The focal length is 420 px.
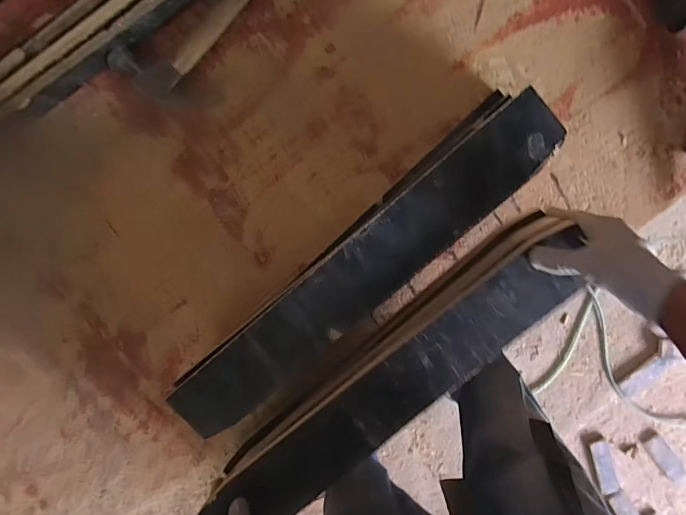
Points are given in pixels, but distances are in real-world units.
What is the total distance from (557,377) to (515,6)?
1151 millimetres

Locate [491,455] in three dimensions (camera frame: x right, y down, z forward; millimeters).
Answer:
(217, 288, 598)

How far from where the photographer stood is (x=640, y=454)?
1.338 m

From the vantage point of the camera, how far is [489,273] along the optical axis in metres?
0.480

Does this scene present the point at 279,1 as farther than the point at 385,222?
Yes

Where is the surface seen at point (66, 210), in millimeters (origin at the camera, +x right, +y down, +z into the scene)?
(-380, -65, 610)

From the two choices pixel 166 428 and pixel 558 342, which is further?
pixel 558 342

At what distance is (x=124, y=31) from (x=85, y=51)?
0.054 metres

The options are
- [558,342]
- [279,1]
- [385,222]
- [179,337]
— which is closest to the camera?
[385,222]

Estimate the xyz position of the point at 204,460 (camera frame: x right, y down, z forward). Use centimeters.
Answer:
(-21.1, 31.4, 66.5)

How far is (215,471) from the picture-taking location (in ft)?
2.179

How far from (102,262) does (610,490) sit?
161.3 cm

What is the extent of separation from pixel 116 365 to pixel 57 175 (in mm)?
279

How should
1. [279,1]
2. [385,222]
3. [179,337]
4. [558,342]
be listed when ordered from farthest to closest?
1. [558,342]
2. [179,337]
3. [279,1]
4. [385,222]

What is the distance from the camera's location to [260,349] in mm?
518

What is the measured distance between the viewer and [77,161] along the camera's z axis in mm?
599

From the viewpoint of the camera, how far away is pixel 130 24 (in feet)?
1.728

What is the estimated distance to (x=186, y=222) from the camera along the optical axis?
60.2cm

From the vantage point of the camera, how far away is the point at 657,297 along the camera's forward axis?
14.78 inches

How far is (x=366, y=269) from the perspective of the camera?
0.496 m

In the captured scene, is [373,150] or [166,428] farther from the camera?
[166,428]

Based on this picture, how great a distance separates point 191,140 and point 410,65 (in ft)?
1.021

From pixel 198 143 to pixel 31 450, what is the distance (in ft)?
1.730
